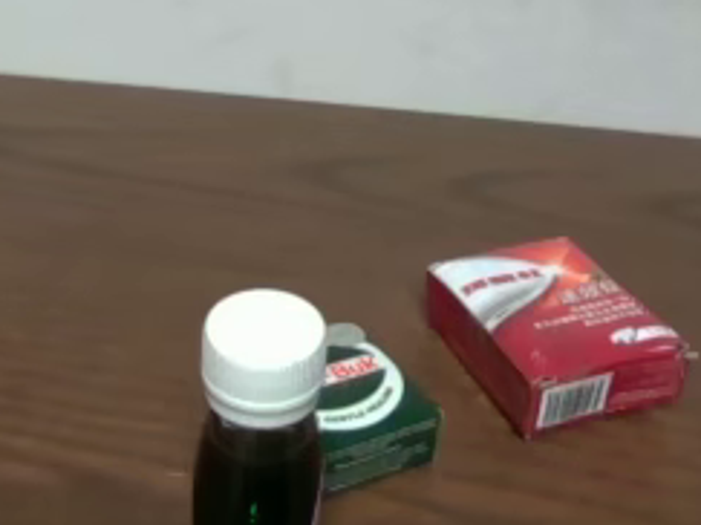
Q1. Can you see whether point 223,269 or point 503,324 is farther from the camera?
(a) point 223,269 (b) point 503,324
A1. (a) point 223,269

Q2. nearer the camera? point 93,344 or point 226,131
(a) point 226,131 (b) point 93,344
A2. (b) point 93,344

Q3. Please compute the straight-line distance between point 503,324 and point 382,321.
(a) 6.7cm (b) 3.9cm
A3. (a) 6.7cm

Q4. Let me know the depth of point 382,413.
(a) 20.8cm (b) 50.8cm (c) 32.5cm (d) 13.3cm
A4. (c) 32.5cm

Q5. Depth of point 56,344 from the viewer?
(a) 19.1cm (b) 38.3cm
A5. (b) 38.3cm

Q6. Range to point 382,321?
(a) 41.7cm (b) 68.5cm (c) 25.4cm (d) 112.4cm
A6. (a) 41.7cm

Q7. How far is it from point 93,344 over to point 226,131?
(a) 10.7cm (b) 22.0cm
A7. (b) 22.0cm

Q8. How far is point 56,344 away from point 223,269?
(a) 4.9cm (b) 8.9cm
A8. (b) 8.9cm

